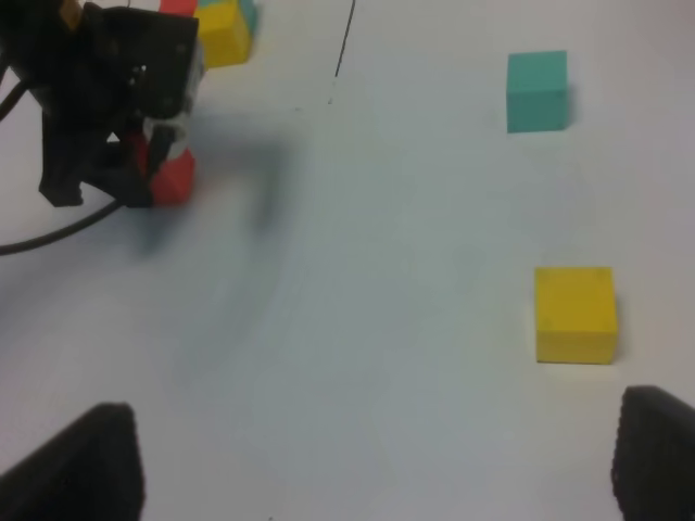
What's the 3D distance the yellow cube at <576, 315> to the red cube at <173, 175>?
0.280 m or so.
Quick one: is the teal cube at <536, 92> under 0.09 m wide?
yes
